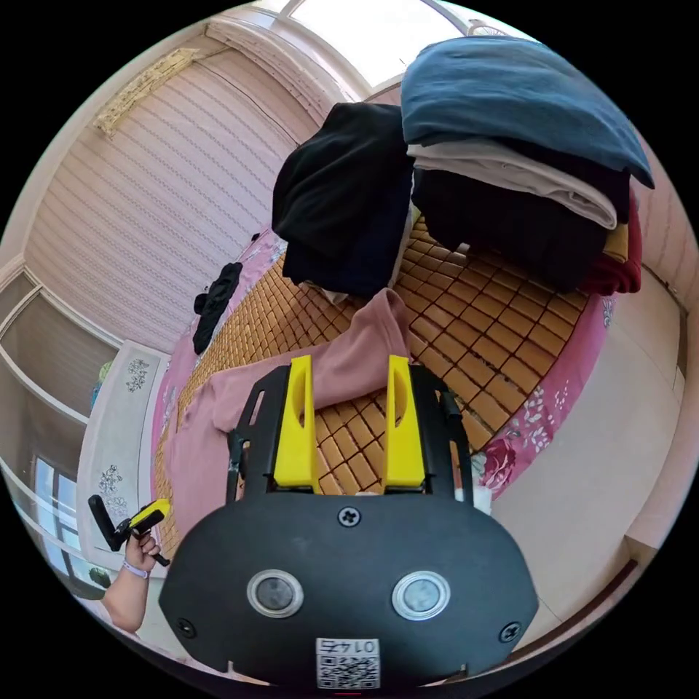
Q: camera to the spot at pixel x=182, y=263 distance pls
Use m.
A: 1.180 m.
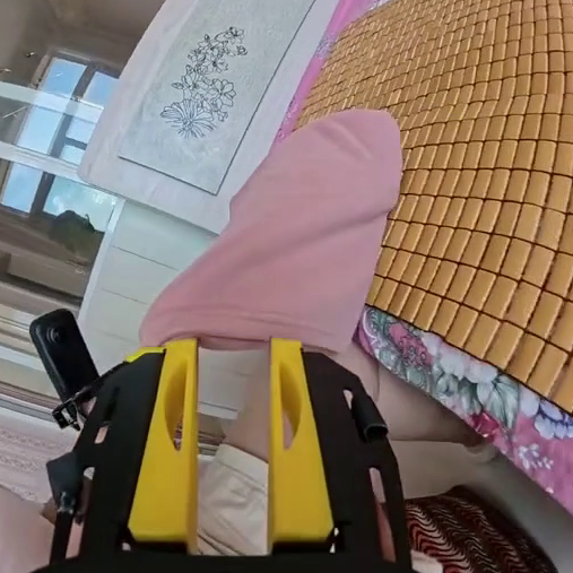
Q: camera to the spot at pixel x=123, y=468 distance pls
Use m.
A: 0.058 m.
